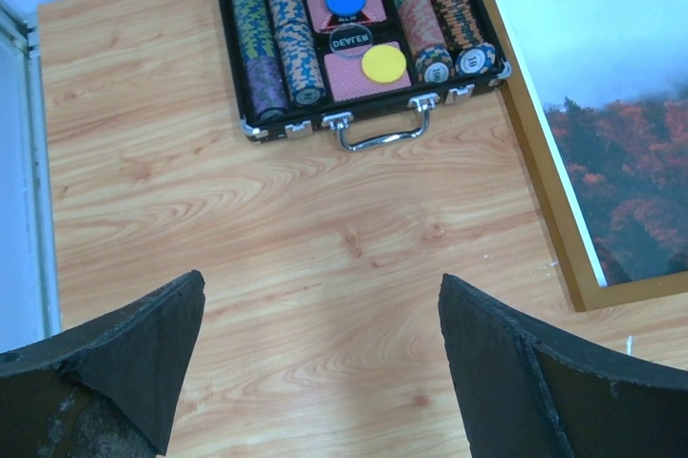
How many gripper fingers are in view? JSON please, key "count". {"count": 2}
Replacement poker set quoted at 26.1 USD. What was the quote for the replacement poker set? The replacement poker set was quoted at 26.1 USD.
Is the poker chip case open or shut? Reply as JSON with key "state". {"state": "open"}
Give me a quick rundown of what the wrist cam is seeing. A light wood-grain surface with an open poker set at the top, holding rows of chips and patterned cards. A framed picture of reddish trees in mist lies on the right, and a pale blue-grey edge runs down the left. Two dark gripper fingers come in from the bottom corners, with bare surface between them.
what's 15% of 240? It's 36.
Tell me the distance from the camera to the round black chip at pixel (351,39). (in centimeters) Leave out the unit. 48.0
